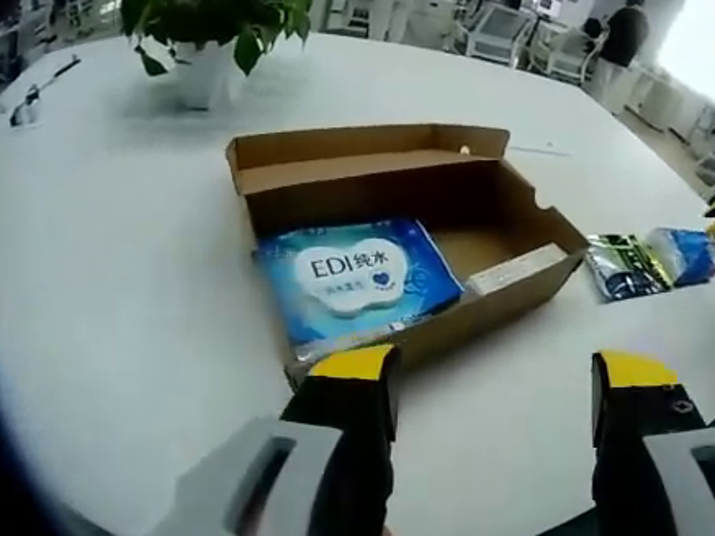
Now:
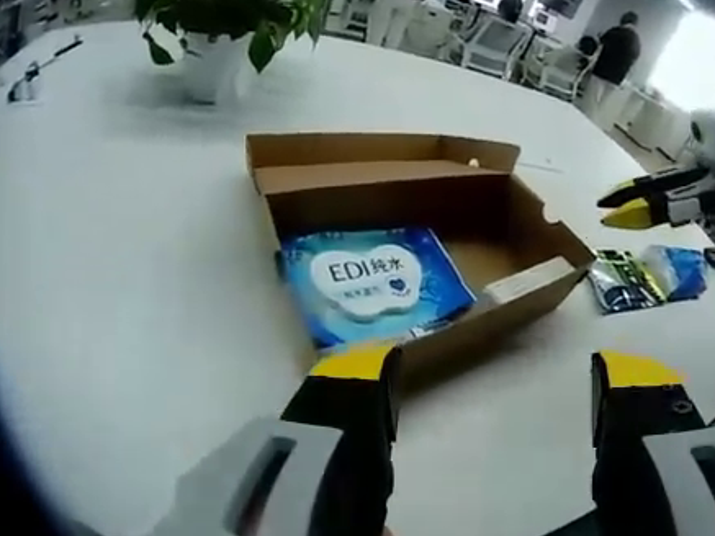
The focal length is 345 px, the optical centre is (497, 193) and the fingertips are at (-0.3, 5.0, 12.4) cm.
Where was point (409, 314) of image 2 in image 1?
[394, 308]
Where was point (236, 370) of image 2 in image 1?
[223, 368]
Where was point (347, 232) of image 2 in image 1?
[331, 228]
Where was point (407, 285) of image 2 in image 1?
[391, 278]
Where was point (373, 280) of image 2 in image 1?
[356, 275]
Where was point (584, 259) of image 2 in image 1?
[577, 245]
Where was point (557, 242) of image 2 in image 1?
[549, 228]
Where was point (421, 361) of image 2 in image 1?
[412, 356]
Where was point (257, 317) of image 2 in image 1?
[244, 316]
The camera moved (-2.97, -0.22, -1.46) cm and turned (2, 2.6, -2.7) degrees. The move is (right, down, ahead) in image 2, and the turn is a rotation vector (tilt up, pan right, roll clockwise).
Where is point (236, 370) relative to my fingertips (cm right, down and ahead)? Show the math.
Same point in image 1: (223, 368)
Lens distortion: too large to triangulate
Estimated depth ≈ 18.4 cm
Right of the camera ≈ -20.3 cm
Down from the camera ≈ 13.7 cm
Offset = (right, down, depth) − fingertips = (-20.3, 13.7, 18.4) − (-0.3, 5.0, 12.4) = (-20.0, 8.7, 6.0) cm
Between the fingers? no
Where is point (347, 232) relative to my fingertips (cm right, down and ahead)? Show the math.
Same point in image 1: (331, 228)
Lens distortion: too large to triangulate
Estimated depth ≈ 30.5 cm
Right of the camera ≈ -14.2 cm
Down from the camera ≈ 3.7 cm
Offset = (right, down, depth) − fingertips = (-14.2, 3.7, 30.5) − (-0.3, 5.0, 12.4) = (-13.9, -1.3, 18.1) cm
Between the fingers? no
